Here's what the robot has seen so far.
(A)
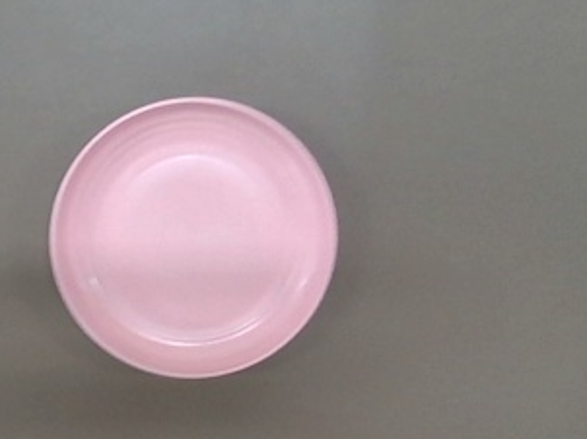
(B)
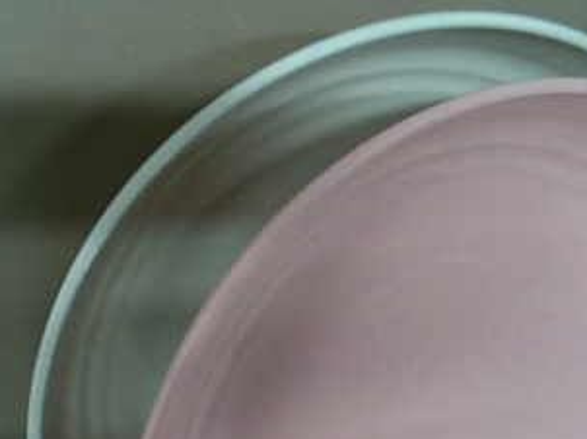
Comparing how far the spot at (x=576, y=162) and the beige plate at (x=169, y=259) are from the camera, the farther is the beige plate at (x=169, y=259).
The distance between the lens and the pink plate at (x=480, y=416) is sixteen centimetres.
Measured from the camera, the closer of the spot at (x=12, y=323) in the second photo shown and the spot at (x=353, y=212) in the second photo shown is the spot at (x=353, y=212) in the second photo shown.
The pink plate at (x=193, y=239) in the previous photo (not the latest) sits fifty-four centimetres from the camera.
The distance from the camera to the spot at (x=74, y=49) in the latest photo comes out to sixteen centimetres.
